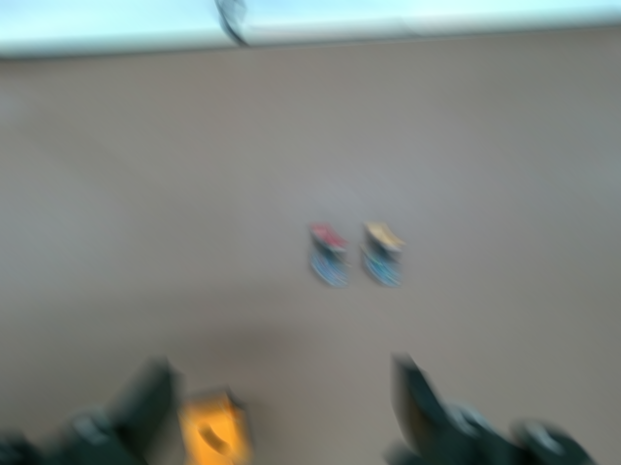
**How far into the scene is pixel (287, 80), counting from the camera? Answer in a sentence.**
The depth of pixel (287, 80) is 63.7 centimeters.

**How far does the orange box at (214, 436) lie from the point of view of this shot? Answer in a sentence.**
The image puts the orange box at (214, 436) at a depth of 57.5 centimeters.

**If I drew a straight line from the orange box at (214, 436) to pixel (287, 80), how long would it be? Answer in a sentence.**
The 3D distance between the orange box at (214, 436) and pixel (287, 80) comes to 58.7 centimeters.

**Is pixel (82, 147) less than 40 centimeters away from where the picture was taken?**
no

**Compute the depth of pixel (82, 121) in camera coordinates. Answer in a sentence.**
The depth of pixel (82, 121) is 62.8 centimeters.

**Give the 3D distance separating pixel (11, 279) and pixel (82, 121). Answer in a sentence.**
distance from pixel (11, 279) to pixel (82, 121) is roughly 28.9 centimeters

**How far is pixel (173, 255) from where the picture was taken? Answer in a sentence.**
The range from the camera to pixel (173, 255) is 62.9 centimeters.

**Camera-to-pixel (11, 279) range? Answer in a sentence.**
Relative to the camera, pixel (11, 279) sits at a depth of 62.1 centimeters.

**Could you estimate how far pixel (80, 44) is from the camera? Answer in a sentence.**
Looking through the camera, pixel (80, 44) is about 63.2 centimeters away.

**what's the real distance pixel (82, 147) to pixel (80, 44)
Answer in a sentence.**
Going straight from pixel (82, 147) to pixel (80, 44) covers 17.8 centimeters.

